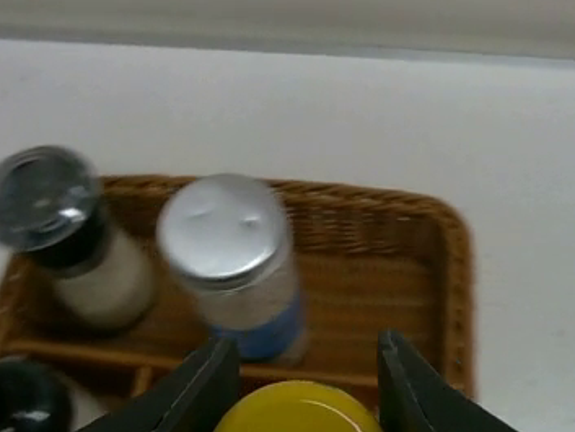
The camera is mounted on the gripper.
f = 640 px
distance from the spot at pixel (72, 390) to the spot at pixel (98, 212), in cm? Approx. 9.4cm
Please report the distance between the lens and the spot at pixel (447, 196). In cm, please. Approx. 47.9cm
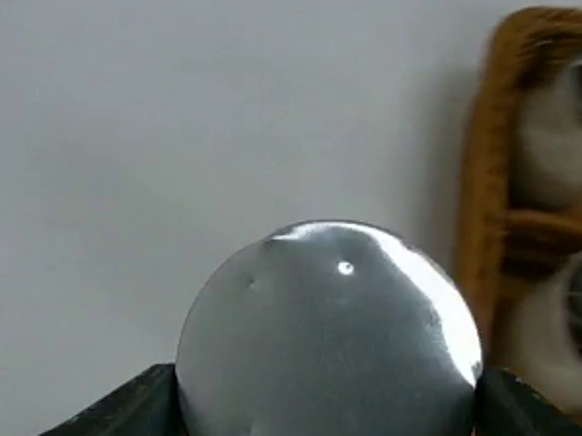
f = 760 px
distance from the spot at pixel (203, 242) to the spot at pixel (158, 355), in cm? Approx. 6.3cm
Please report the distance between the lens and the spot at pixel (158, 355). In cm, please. Approx. 37.9cm
